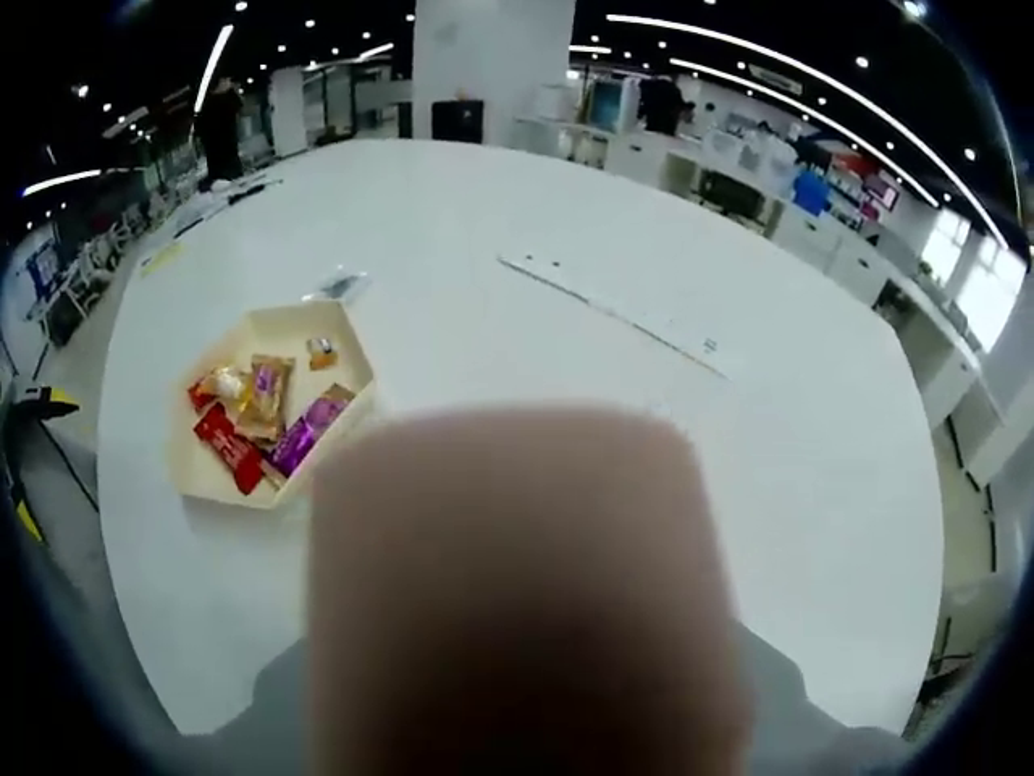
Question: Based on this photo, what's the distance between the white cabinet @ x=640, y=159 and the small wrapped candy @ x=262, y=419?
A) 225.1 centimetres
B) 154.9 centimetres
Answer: A)

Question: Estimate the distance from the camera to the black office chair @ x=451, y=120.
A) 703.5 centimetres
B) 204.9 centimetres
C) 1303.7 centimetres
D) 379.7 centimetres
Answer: B)

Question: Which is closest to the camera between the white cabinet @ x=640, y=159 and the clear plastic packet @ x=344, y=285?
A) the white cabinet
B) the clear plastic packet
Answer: B)

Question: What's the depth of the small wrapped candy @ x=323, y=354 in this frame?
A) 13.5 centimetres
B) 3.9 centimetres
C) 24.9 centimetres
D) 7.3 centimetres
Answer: C)

